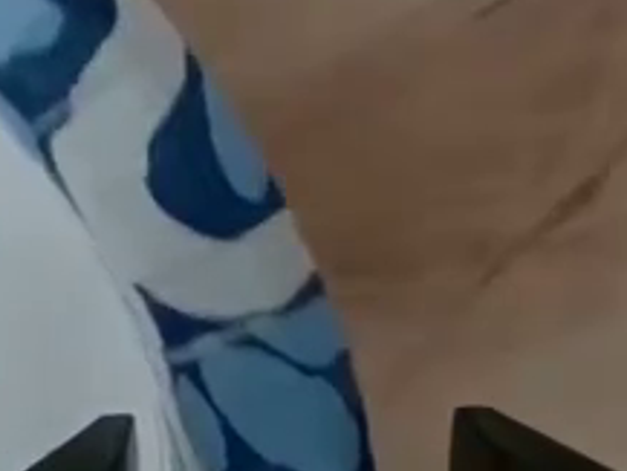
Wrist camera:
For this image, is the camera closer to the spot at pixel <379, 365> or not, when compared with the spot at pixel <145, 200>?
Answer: No
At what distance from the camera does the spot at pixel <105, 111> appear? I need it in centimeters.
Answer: 6.9 cm
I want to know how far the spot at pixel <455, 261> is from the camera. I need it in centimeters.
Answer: 11.4 cm
